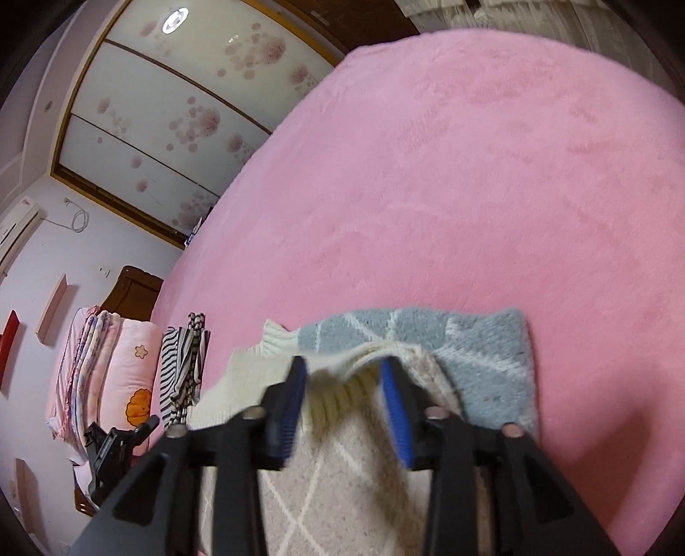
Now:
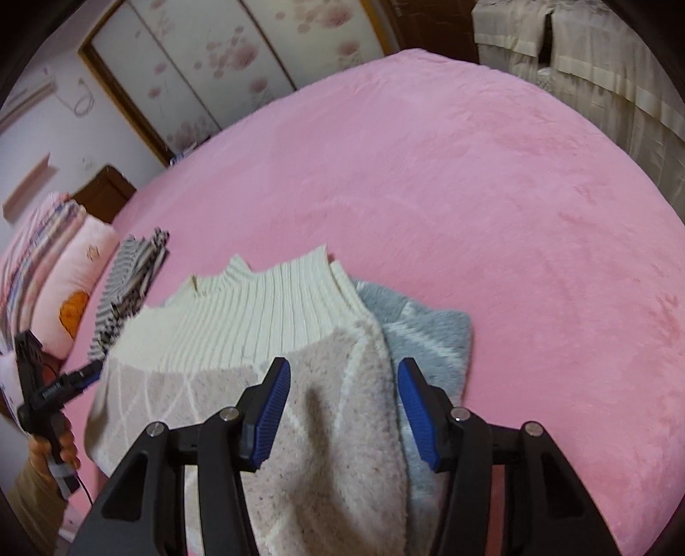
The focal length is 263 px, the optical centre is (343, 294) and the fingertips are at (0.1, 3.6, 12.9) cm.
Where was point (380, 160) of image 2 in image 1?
[370, 170]
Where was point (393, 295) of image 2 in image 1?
[431, 316]
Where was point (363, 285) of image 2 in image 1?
[397, 314]
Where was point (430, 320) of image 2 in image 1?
[478, 333]
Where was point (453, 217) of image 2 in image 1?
[464, 201]
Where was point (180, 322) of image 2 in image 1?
[234, 399]
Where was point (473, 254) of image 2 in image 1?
[501, 232]
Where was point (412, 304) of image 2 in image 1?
[454, 320]
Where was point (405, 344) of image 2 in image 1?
[459, 368]
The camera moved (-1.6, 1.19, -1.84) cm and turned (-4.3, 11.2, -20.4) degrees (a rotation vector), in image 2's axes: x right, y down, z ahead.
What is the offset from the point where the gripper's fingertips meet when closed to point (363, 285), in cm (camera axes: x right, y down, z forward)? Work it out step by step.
In image 1: (397, 314)
Lens distortion: small
Without the rotation = (397, 314) rotated by (4.3, -11.2, 20.4) degrees = (339, 303)
Disparity in x = 339 − 363 = -24 px
Pixels from centre = 339 − 343 = -4 px
Depth = (focal length × move right − pixels from centre × move ahead) / disparity = (263 × (-1.6) − (-4) × (-1.84)) / (-24) = (-420.8 − 7.36) / (-24) = -428.16 / (-24) = 17.8 cm
Right of the camera = (x − centre x) × depth / focal length = (363 − 343) × 17.8 / 263 = 1.4 cm
Down from the camera = (y − centre y) × depth / focal length = (285 − 294) × 17.8 / 263 = -0.6 cm
Offset = (right, down, depth) − fingertips = (1.4, -0.6, 17.8) − (0.1, 3.6, 12.9) = (1.3, -4.2, 4.9) cm
Is that point where the fingertips would close? no
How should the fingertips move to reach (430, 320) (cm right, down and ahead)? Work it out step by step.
In image 1: (478, 333)
Lens distortion: too large to triangulate
Depth by eye ≈ 14.3 cm
Right of the camera ≈ 4.9 cm
Down from the camera ≈ 1.4 cm
Offset = (right, down, depth) − fingertips = (4.9, 1.4, 14.3) − (0.1, 3.6, 12.9) = (4.8, -2.2, 1.4) cm
Is that point where the fingertips would close? no
